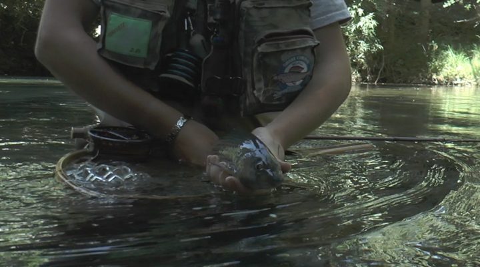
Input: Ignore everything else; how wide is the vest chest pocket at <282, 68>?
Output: 13cm
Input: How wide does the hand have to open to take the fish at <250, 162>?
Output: 7cm
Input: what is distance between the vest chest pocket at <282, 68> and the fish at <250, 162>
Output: 38cm
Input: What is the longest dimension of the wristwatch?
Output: 6cm
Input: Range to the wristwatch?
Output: 165cm
